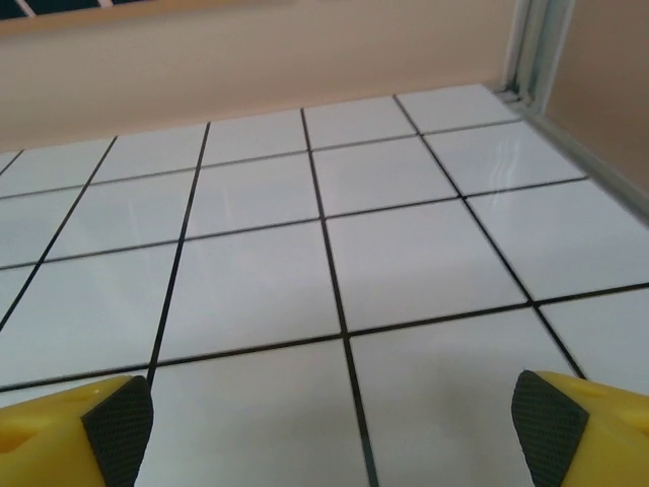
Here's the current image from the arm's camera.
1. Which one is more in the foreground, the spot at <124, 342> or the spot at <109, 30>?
spot at <124, 342>
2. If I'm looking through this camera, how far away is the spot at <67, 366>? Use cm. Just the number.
20.9
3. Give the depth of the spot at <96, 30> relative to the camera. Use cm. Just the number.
39.0
